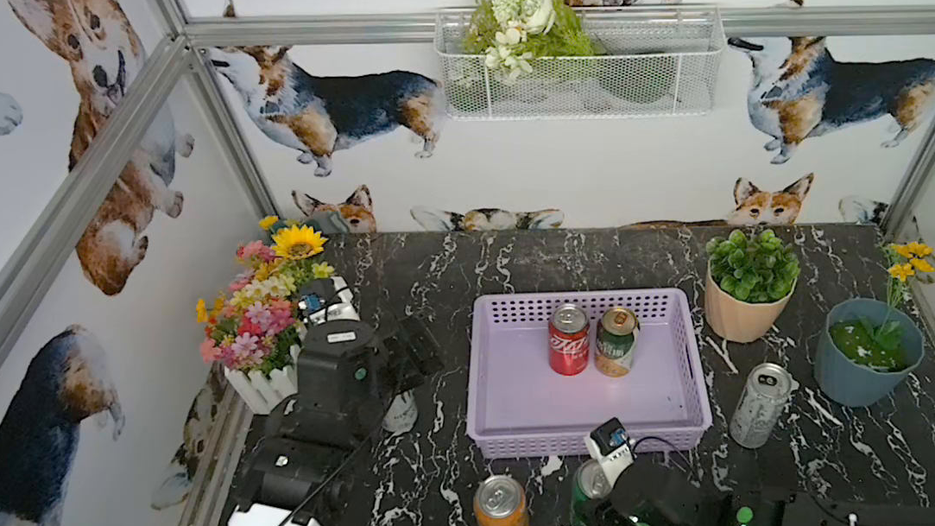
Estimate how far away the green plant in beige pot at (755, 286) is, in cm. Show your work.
Actual size ≈ 18.2 cm
Endpoints: (752, 230), (758, 341)
Size in the image = √((758 - 752)² + (341 - 230)²) = 111 px
Focal length ≈ 640 px
Depth = focal length · actual size / size in the image = 640 · 18.2 / 111 = 104.9 cm
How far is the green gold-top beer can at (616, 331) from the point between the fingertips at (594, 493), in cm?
24.7
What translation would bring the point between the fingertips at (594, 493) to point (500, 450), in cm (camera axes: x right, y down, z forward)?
-12.9, -2.6, 11.0
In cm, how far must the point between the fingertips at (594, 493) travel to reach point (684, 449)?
19.1
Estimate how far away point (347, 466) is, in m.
0.528
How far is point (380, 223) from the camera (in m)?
1.271
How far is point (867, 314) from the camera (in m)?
0.987
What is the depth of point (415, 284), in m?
1.165
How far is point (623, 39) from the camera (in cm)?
94.1
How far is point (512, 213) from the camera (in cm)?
125.2
